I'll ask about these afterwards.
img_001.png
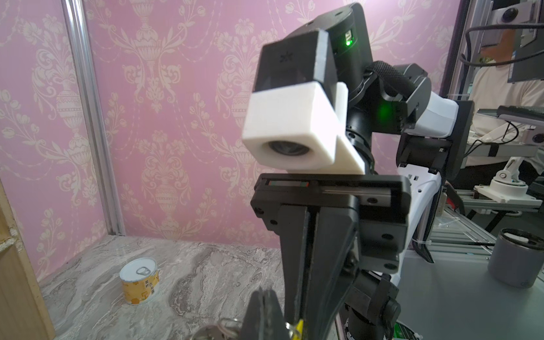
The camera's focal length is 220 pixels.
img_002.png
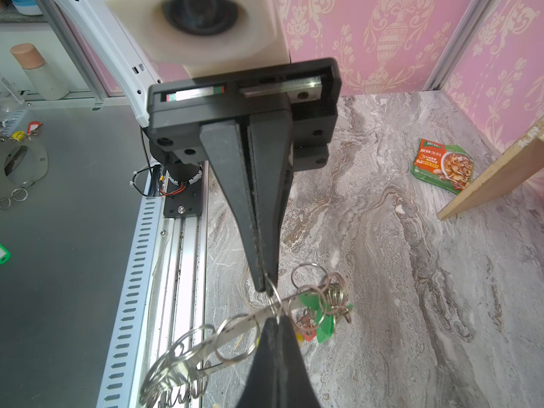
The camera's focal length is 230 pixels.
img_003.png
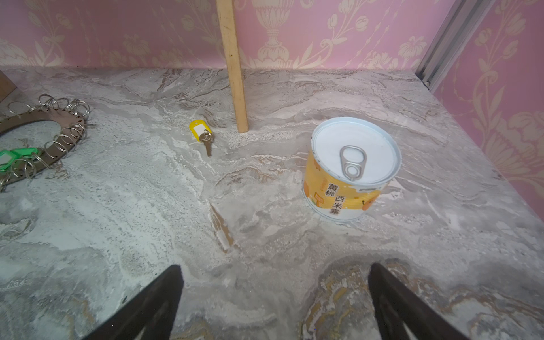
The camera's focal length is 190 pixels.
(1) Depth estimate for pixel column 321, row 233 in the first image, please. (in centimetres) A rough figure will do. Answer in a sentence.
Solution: From the lens, pixel column 321, row 233 in the first image is about 13cm away.
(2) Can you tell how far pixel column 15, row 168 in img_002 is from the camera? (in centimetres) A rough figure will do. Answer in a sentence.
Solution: Pixel column 15, row 168 in img_002 is at a depth of 50cm.
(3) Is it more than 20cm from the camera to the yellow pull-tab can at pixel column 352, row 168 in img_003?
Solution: no
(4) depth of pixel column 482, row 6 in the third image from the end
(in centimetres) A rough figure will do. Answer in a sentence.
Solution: Pixel column 482, row 6 in the third image from the end is at a depth of 52cm.
